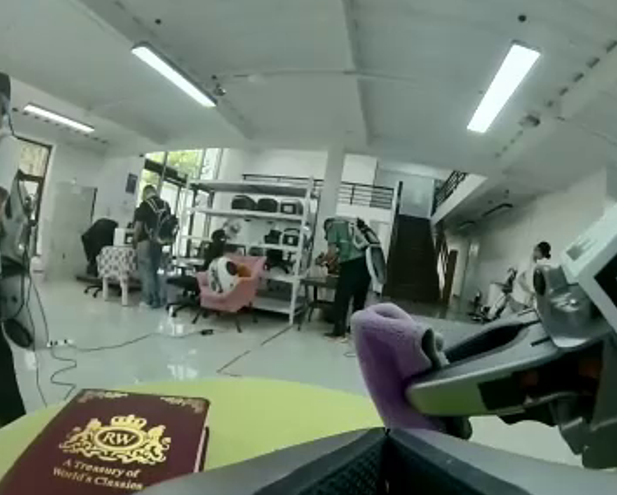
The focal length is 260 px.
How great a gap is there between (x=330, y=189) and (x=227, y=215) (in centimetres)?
168.0

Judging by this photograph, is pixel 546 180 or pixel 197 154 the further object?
pixel 197 154

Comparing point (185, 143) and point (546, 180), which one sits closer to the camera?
point (546, 180)

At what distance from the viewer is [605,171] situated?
2.224 meters

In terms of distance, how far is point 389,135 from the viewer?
3977 mm

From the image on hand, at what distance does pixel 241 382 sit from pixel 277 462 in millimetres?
391

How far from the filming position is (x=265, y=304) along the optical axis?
3.866 metres

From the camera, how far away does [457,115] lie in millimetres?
2958

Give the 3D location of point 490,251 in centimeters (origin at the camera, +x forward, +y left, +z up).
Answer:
(456.1, -367.4, 4.1)

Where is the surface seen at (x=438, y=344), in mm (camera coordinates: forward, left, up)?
(151, -84, -63)

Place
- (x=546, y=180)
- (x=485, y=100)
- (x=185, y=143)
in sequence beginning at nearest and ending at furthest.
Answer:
(x=485, y=100)
(x=546, y=180)
(x=185, y=143)

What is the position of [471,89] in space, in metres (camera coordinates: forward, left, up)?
(2.396, -1.634, 1.837)

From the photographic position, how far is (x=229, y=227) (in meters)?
4.444

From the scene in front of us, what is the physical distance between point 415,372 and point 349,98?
365.3 cm

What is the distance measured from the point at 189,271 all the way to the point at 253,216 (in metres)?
1.243

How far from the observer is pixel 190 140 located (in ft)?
15.966

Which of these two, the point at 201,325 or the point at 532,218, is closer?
the point at 201,325

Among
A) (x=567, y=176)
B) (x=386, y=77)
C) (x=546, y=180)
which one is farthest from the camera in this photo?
(x=546, y=180)

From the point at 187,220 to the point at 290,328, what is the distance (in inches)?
108.55

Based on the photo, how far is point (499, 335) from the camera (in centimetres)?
15.1

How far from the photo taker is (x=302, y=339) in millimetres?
3130

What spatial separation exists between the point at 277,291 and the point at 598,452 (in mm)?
4234

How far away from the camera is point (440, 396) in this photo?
125 mm
